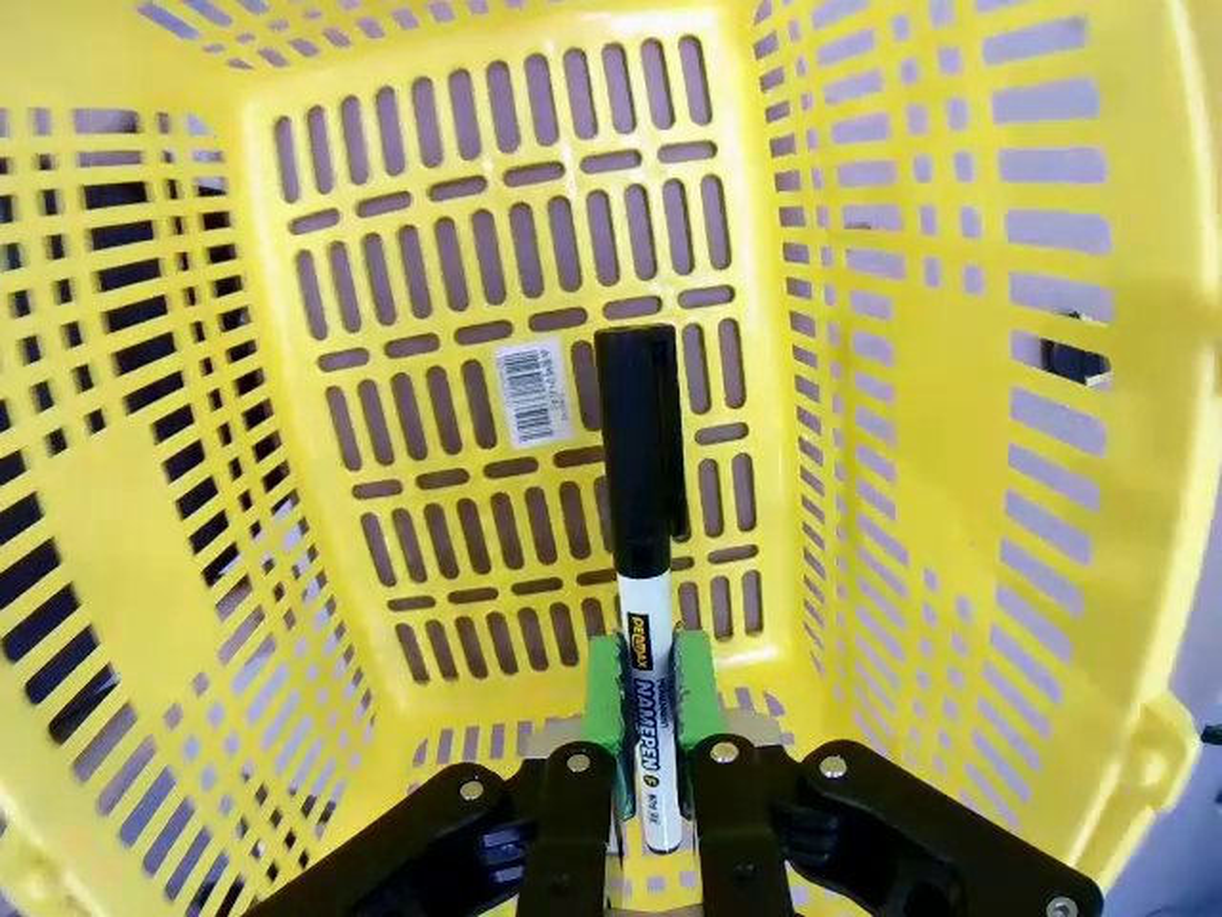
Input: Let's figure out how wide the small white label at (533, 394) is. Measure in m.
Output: 0.024 meters
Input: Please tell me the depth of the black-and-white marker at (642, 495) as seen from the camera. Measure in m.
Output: 0.130 meters
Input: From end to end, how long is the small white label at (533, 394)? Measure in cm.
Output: 3.8 centimeters
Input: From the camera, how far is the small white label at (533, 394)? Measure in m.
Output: 0.255 meters
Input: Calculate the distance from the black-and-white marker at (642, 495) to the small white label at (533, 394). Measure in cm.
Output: 13.4 centimeters
